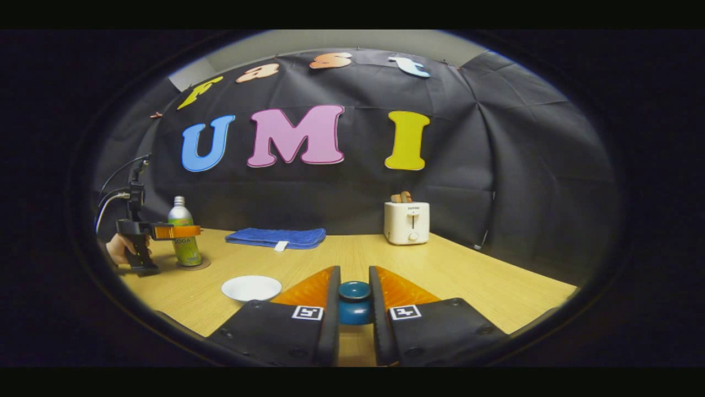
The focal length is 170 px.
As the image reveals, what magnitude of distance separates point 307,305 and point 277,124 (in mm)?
663

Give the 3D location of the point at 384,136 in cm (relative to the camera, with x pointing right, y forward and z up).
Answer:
(12.1, 56.6, 32.4)

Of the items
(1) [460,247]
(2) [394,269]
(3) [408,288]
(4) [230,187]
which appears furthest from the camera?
(4) [230,187]

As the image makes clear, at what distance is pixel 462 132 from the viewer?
1.736 ft

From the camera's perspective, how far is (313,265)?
36.0 centimetres

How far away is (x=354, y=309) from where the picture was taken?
91mm

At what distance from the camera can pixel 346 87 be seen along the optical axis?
481 mm

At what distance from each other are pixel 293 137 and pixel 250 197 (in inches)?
12.56

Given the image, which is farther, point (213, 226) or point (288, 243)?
point (213, 226)

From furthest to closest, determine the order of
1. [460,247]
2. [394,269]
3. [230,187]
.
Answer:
[230,187]
[460,247]
[394,269]

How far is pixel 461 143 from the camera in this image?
0.546 metres

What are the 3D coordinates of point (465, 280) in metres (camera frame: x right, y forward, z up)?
(0.215, 0.233, -0.149)

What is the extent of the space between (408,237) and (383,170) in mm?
298

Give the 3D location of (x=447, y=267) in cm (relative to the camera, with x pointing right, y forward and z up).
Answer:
(21.3, 30.9, -14.2)

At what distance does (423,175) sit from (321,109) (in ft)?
1.655

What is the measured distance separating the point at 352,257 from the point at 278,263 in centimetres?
18.9

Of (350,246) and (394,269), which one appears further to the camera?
(350,246)

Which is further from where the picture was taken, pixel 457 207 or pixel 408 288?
pixel 457 207

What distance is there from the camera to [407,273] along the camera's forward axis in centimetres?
30.6

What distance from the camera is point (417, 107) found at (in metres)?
0.521

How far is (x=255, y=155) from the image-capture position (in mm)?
530

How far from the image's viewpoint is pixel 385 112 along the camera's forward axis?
530 millimetres

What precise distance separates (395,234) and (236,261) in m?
0.471
